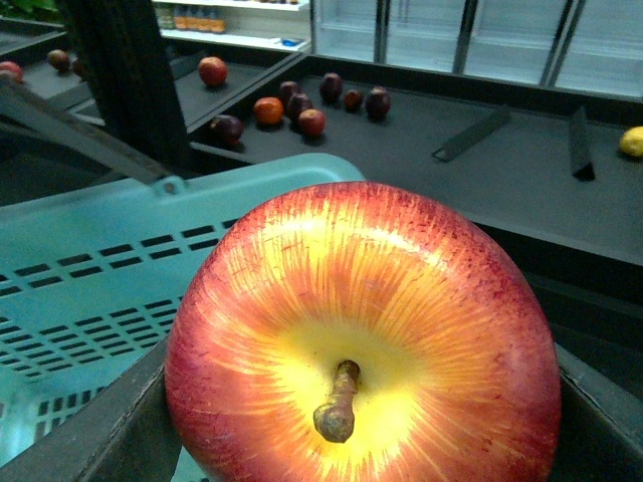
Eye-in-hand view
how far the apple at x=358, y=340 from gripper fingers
0.034 m, roughly.
